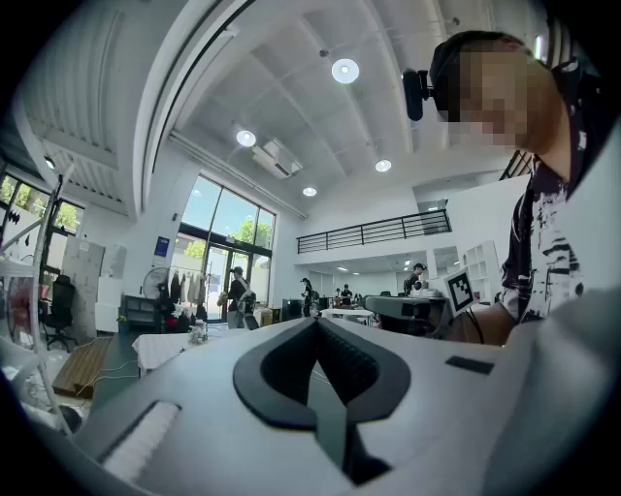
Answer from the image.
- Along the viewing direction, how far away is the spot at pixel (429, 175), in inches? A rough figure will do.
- Approx. 175in
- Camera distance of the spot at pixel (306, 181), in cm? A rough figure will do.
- Approx. 630cm
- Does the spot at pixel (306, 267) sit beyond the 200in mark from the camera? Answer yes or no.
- Yes
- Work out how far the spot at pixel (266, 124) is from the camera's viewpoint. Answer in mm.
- Approx. 3745mm
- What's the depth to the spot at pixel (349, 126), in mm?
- Approx. 3949mm
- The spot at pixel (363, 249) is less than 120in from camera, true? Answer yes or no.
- No
